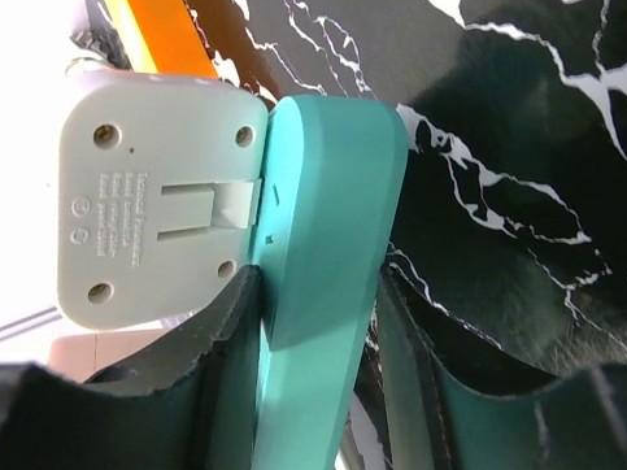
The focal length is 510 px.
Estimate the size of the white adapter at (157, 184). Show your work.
Physical span ≈ 6.6 cm
Edges: (144, 321), (169, 77)
Apparent span = √((169 − 144)² + (321 − 77)²) = 245 px
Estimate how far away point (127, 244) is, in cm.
12.8
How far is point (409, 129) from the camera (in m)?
0.156
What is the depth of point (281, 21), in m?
0.202
